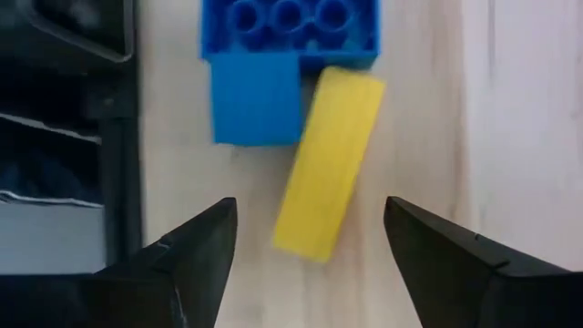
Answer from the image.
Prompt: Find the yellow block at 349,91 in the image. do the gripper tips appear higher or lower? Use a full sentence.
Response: In the image, the gripper tips appear lower than the yellow block at 349,91.

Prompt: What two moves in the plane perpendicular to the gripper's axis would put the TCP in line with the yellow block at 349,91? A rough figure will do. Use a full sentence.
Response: To center the yellow block at 349,91 on the tool axis, the gripper moves 0.01 m to the right and 0.04 m up.

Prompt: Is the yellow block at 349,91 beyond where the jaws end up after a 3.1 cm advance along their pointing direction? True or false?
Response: False.

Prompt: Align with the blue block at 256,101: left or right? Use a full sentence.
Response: To reach the blue block at 256,101, the hand has to go left.

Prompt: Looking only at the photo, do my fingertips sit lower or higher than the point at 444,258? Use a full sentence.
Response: The fingertips are higher in the photo.

